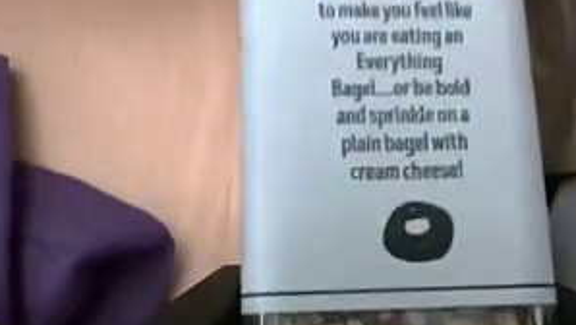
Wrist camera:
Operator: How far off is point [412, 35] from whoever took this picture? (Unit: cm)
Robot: ~8.9 centimeters
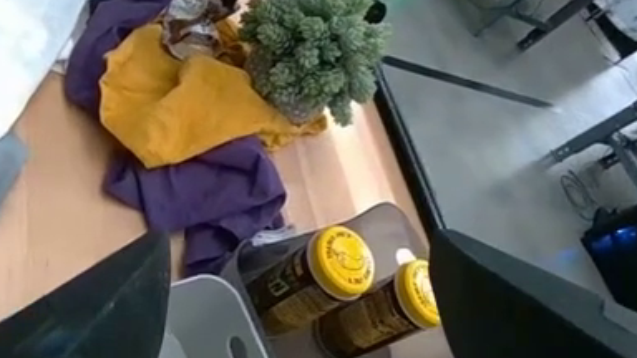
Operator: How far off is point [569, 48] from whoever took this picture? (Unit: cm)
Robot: ~543.8 centimeters
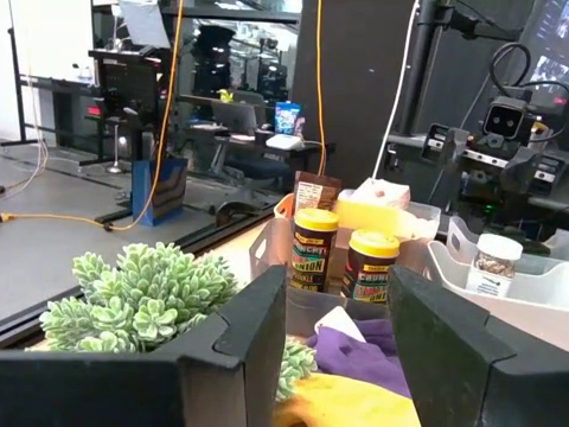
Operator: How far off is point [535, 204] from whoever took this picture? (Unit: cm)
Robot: ~91.6 centimeters
